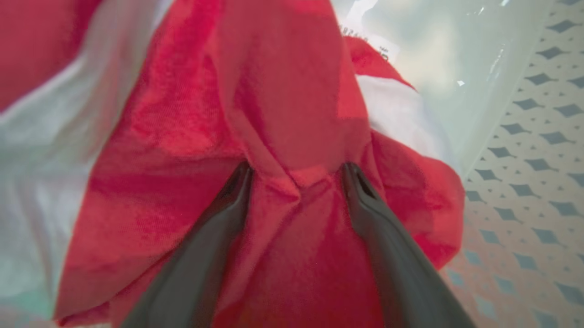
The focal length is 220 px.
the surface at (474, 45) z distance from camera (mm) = 112
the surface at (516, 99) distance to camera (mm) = 107
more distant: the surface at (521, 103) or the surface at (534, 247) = surface at (521, 103)
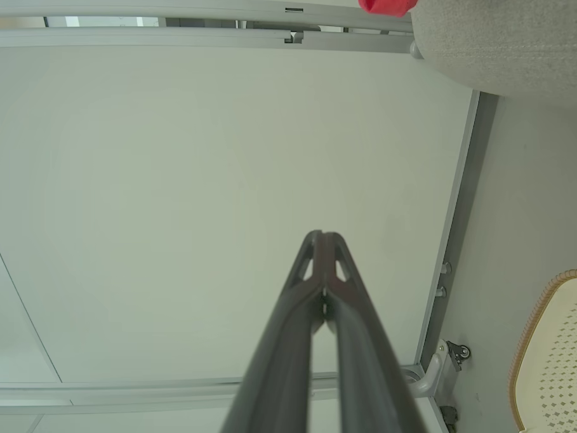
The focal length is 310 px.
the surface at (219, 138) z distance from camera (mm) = 713
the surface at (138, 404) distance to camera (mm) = 996
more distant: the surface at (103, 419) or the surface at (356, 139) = surface at (103, 419)
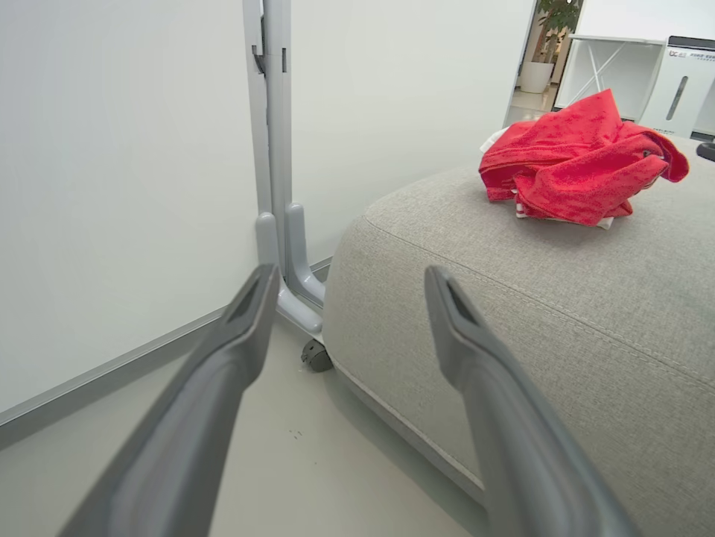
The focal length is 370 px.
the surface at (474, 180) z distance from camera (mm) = 489
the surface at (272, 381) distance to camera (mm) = 618
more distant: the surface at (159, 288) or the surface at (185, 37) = surface at (159, 288)
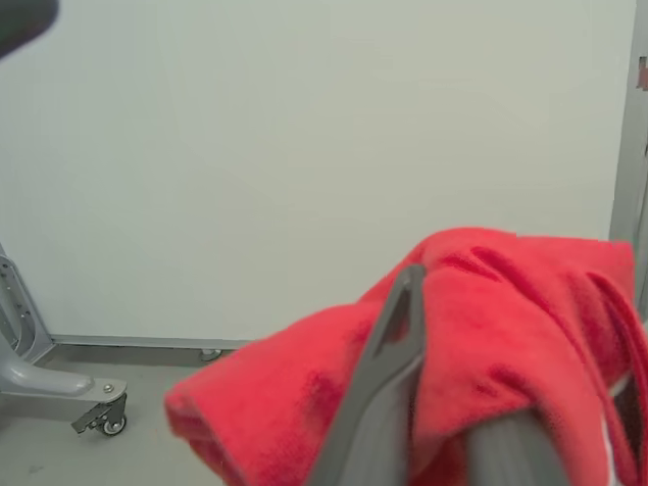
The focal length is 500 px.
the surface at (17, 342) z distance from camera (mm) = 944
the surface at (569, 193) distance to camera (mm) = 605
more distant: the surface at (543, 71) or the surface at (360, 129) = surface at (360, 129)
